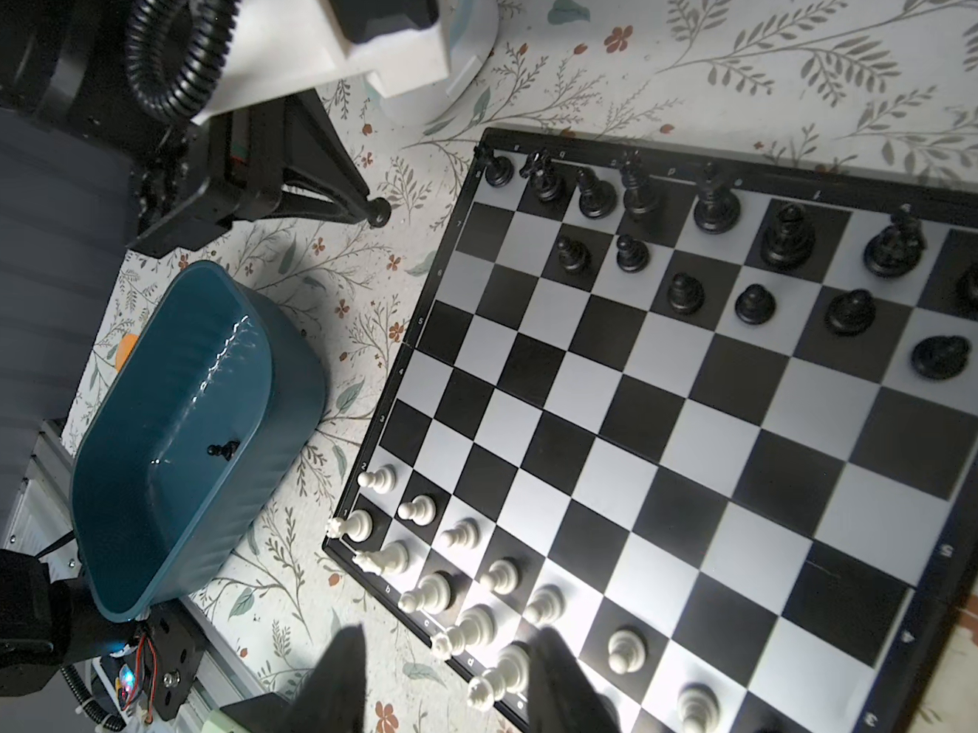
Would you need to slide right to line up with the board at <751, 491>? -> Yes.
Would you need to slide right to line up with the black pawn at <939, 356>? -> Yes.
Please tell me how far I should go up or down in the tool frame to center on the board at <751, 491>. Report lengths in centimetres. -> down 5
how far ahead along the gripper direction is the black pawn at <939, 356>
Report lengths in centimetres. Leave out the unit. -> 10
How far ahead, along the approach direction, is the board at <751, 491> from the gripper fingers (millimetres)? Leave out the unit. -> 108
